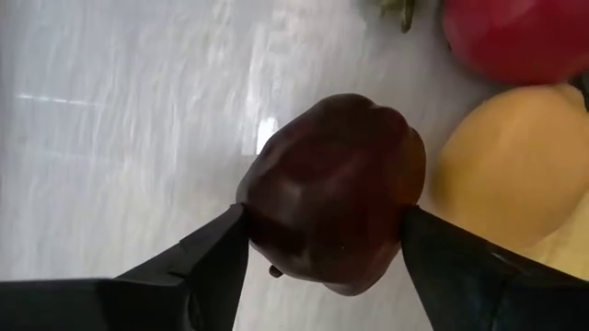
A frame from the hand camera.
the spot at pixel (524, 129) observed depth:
11 cm
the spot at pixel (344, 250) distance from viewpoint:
9 cm
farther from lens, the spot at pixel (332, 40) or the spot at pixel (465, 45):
the spot at pixel (332, 40)
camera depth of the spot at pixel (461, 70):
14 cm
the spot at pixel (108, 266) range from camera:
16 cm
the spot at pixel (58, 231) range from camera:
16 cm
